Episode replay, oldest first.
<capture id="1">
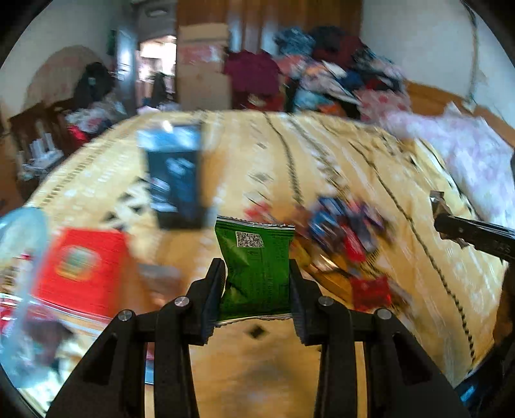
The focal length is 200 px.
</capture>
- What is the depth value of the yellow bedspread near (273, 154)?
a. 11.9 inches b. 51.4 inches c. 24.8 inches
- c
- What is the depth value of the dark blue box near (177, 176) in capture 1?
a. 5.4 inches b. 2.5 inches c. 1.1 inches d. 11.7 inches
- d
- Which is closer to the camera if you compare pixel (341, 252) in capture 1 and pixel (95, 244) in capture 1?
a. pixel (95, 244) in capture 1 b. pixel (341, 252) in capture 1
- a
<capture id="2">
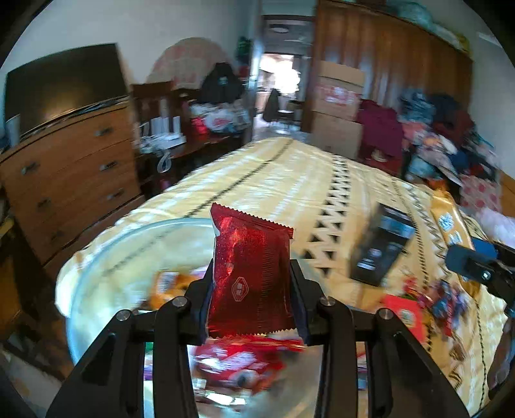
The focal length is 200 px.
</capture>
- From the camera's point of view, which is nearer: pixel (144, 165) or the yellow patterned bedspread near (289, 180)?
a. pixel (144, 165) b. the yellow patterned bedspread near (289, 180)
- b
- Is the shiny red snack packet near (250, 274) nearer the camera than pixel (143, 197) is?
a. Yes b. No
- a
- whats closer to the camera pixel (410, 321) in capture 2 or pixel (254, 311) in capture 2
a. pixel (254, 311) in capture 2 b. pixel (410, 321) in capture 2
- a
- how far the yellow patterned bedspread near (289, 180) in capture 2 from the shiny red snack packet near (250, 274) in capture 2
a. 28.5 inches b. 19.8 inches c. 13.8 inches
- a
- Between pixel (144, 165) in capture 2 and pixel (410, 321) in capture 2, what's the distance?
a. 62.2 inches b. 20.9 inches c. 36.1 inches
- a
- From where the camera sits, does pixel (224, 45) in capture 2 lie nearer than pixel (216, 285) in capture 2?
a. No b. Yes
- a
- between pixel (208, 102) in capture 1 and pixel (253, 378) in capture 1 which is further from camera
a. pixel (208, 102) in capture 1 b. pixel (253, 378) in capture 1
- a
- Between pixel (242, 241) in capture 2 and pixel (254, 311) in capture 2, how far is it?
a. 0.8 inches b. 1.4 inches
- b
